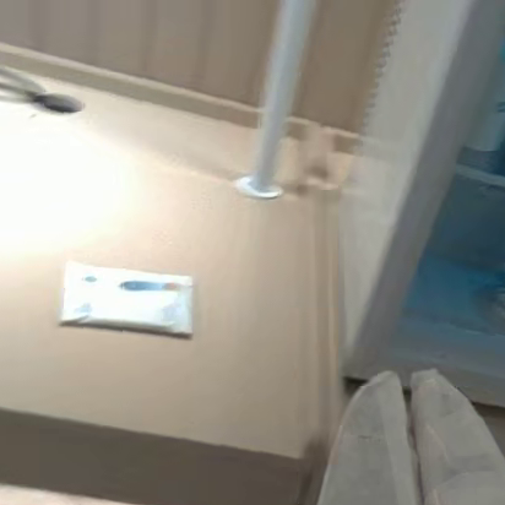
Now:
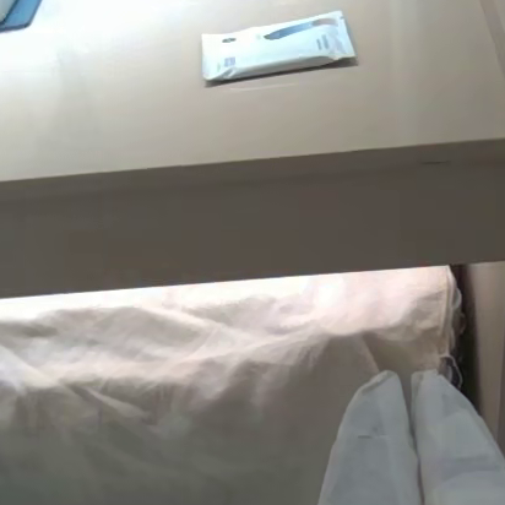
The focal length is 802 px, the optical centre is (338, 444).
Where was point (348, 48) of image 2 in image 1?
[187, 324]
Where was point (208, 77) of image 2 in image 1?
[63, 318]
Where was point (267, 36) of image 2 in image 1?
[124, 284]
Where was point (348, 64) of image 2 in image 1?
[183, 337]
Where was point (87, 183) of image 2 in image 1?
out of view
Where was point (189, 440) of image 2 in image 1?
out of view
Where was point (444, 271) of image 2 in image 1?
hidden
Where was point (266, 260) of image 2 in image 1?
[76, 487]
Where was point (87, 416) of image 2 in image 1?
out of view
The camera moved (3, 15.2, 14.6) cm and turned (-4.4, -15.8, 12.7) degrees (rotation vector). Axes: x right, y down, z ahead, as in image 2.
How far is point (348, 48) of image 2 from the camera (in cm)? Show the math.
Match in image 1: (187, 324)
Lens distortion: small
With the camera's turn undone = (187, 324) rotated by (4.4, 15.8, -12.7) degrees = (378, 275)
Parallax in y = 275 − 48 = 227 px
Pixels from centre = 275 − 444 = -169 px
Depth = (focal length × move down − pixels from centre × move ahead) / parallax = (802 × 15.2 − (-169) × 14.6) / 227 = (12190.4 − (-2467.4)) / 227 = 14657.8 / 227 = 64.6 cm
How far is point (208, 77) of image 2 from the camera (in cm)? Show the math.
Match in image 1: (63, 318)
Lens distortion: small
With the camera's turn undone = (63, 318) rotated by (4.4, 15.8, -12.7) degrees = (265, 301)
Parallax in y = 301 − 77 = 224 px
Pixels from centre = 301 − 444 = -143 px
Depth = (focal length × move down − pixels from centre × move ahead) / parallax = (802 × 15.2 − (-143) × 14.6) / 224 = (12190.4 − (-2087.8)) / 224 = 14278.2 / 224 = 63.7 cm
